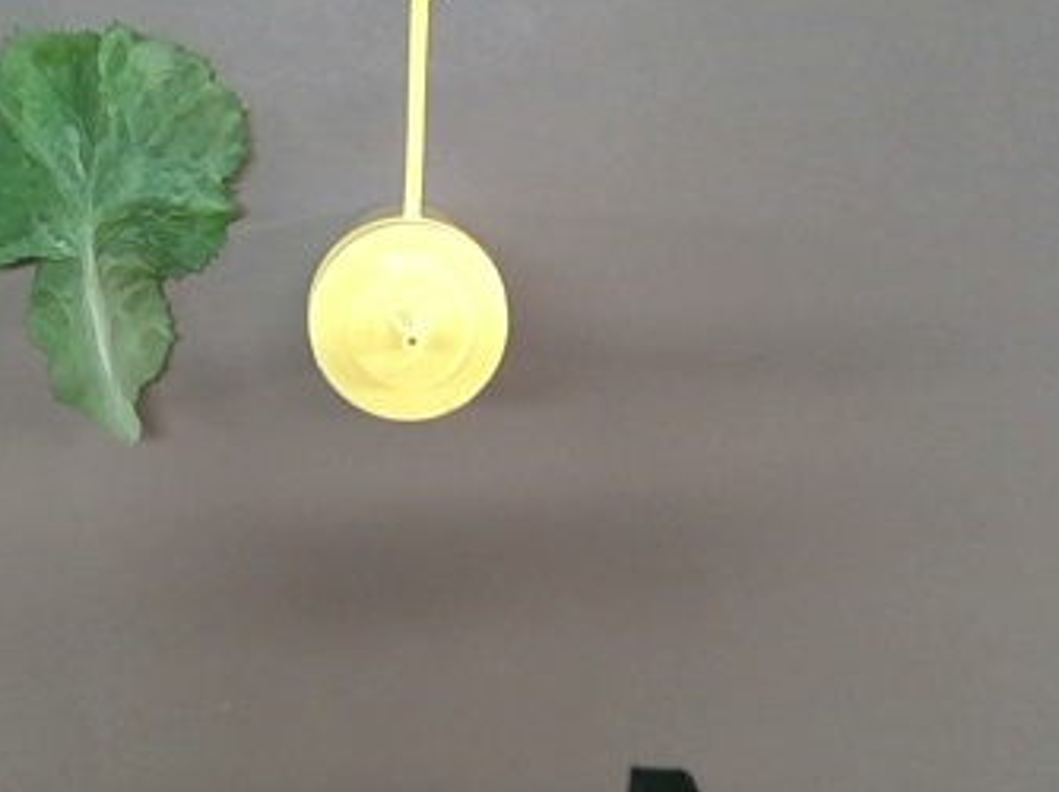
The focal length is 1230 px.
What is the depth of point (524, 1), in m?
0.52
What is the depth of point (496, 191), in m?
0.53
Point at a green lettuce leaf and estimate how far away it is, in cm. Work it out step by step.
Location: (109, 156)
Endpoints: (28, 335), (158, 42)
Apparent size = √((158 - 28)² + (335 - 42)²) = 321 px
Physical size ≈ 13.9 cm
Depth = focal length × physical size / apparent size = 1230 × 13.9 / 321 = 53.3 cm
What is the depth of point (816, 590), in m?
0.55
